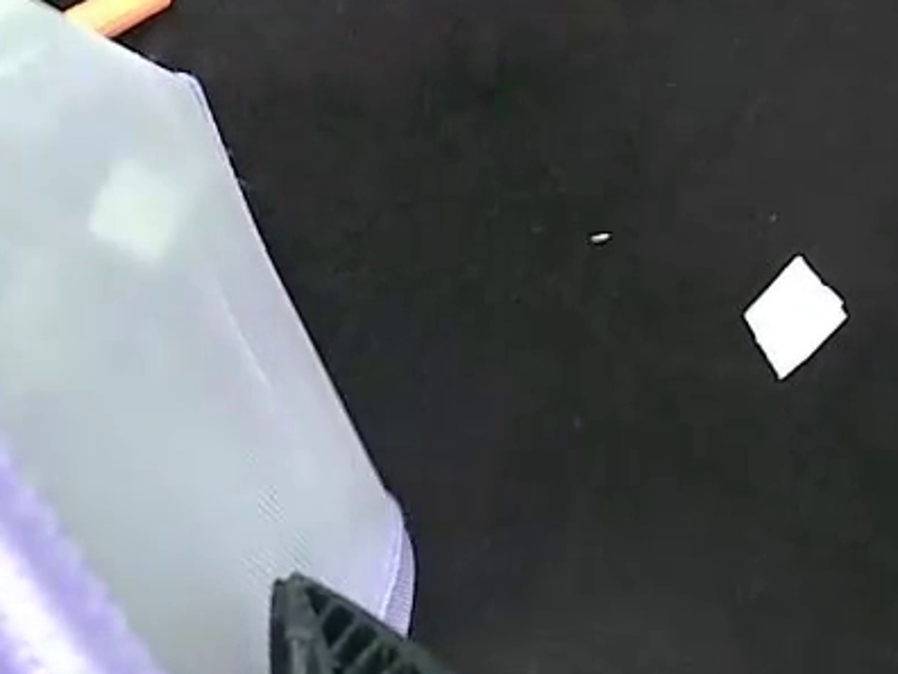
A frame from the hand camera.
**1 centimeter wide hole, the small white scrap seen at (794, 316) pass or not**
No.

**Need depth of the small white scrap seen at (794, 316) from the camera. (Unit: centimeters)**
27 centimeters.

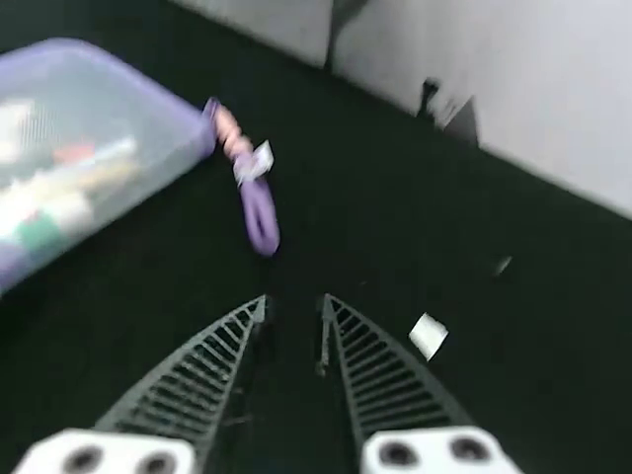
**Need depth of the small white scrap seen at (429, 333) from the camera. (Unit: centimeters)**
30 centimeters.

